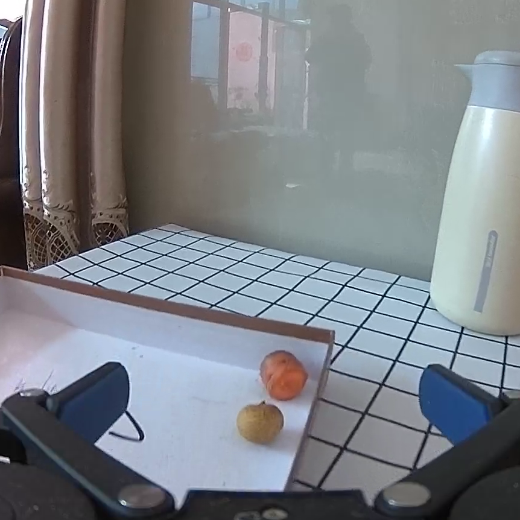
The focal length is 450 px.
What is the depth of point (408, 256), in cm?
56.6
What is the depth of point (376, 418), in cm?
29.9
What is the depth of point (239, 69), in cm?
61.5
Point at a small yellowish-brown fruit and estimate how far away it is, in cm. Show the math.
Location: (257, 421)
Endpoints: (236, 422), (283, 422)
Apparent size = 283 - 236 = 47 px
Physical size ~ 2.9 cm
Distance from the camera = focal length * physical size / apparent size = 450 * 2.9 / 47 = 27.8 cm
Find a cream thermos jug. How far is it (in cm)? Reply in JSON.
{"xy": [505, 195], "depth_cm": 36.8}
